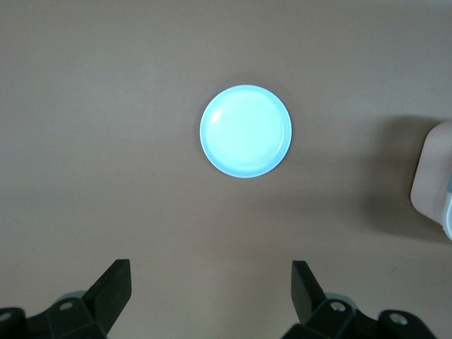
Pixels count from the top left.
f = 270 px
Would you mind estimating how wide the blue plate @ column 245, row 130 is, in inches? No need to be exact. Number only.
7

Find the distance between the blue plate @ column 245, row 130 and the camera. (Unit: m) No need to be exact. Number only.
0.57

